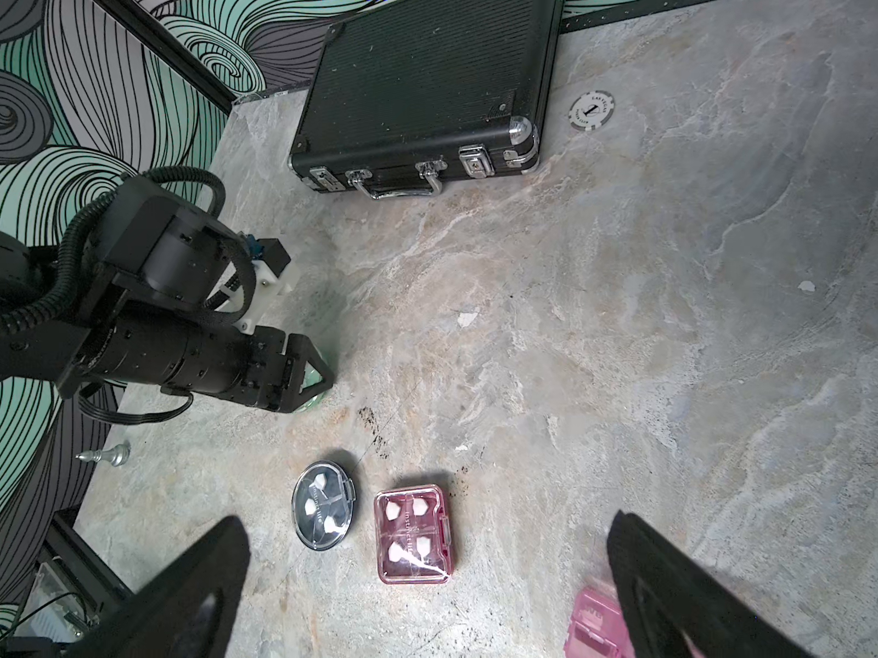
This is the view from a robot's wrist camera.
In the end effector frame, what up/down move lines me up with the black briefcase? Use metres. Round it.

0.12 up

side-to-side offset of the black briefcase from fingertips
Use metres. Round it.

0.01 to the right

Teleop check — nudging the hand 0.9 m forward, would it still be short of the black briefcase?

no

